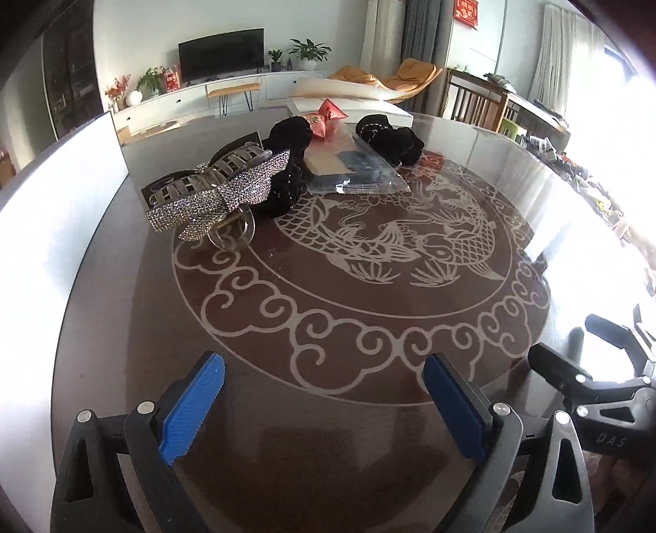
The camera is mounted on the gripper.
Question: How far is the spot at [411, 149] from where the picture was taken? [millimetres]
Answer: 234 mm.

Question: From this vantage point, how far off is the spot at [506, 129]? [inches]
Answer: 50.4 in.

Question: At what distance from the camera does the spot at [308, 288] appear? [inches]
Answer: 5.6 in.

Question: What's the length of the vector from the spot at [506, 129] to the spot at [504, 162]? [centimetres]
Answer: 173.2 cm.

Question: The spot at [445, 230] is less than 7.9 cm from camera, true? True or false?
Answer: False.

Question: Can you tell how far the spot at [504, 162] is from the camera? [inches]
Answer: 13.3 in.

